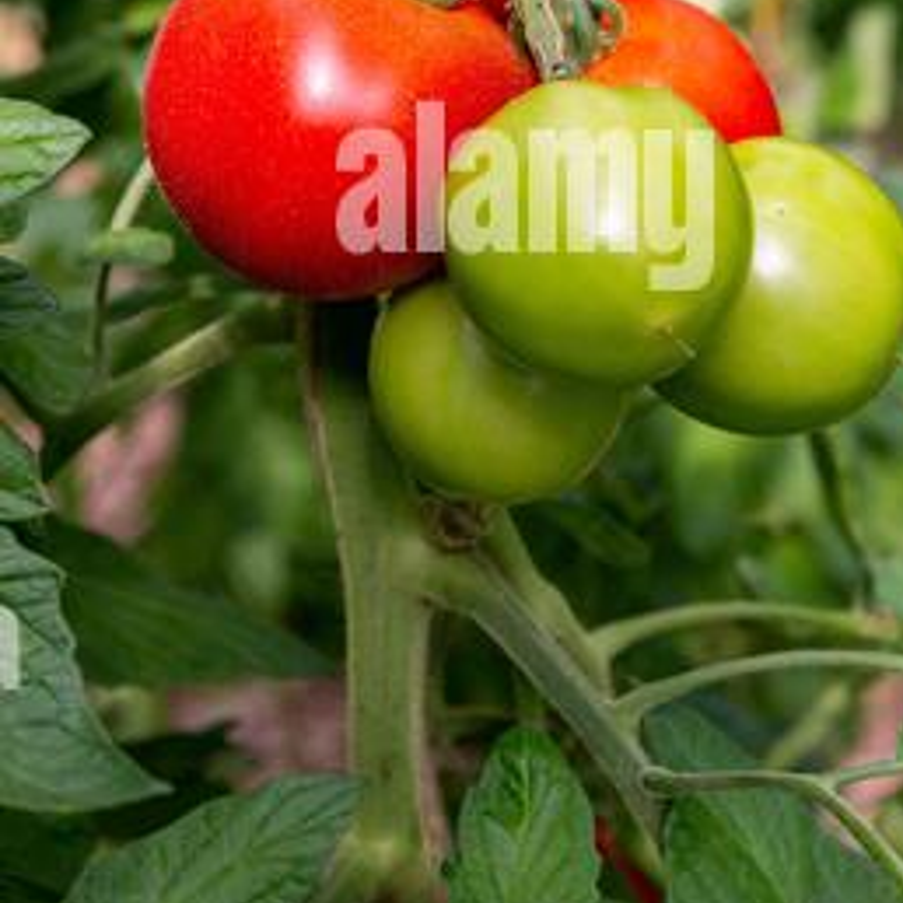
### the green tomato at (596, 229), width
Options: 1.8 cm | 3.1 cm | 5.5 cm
5.5 cm

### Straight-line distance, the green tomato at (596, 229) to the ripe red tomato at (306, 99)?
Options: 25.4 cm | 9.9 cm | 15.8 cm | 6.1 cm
6.1 cm

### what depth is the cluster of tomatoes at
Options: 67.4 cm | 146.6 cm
67.4 cm

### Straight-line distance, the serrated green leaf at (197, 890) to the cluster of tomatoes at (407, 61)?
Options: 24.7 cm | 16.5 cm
16.5 cm

